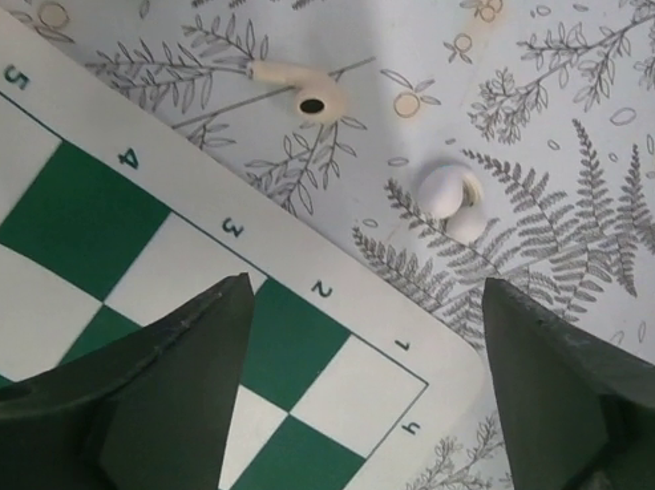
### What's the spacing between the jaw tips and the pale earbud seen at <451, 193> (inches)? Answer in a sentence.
From the fingertips, the distance to the pale earbud seen at <451, 193> comes to 2.1 in.

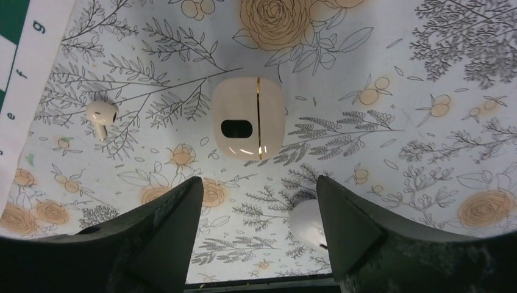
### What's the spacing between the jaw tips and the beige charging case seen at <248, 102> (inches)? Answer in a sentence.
From the fingertips, the distance to the beige charging case seen at <248, 102> comes to 1.8 in.

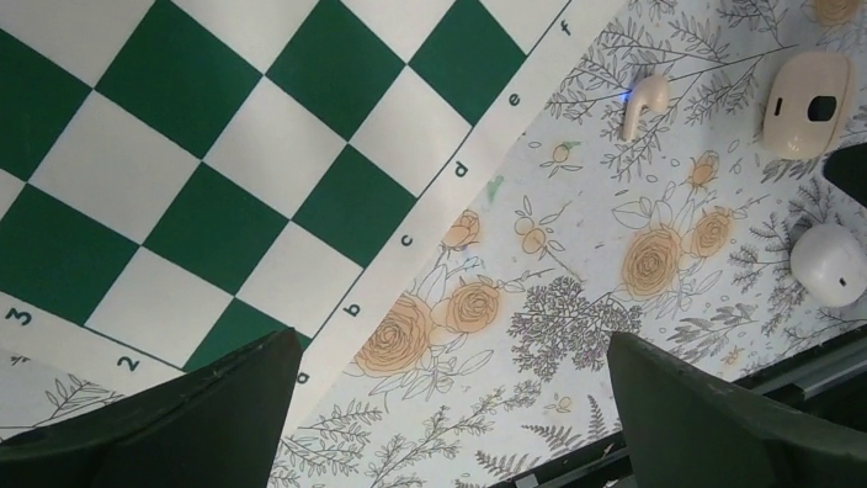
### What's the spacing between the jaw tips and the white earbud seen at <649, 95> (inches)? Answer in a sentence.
From the fingertips, the distance to the white earbud seen at <649, 95> comes to 6.4 in.

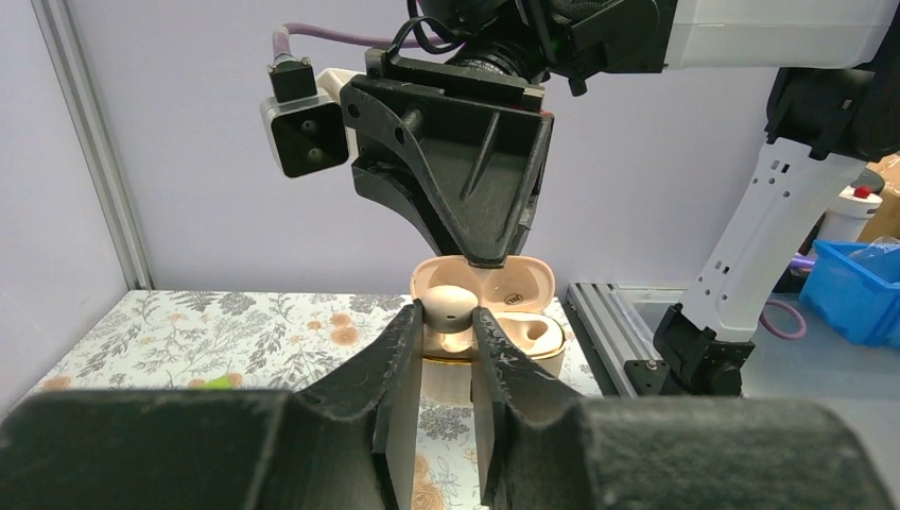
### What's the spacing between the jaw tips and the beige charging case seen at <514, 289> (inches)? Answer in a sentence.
From the fingertips, the distance to the beige charging case seen at <514, 289> comes to 1.2 in.

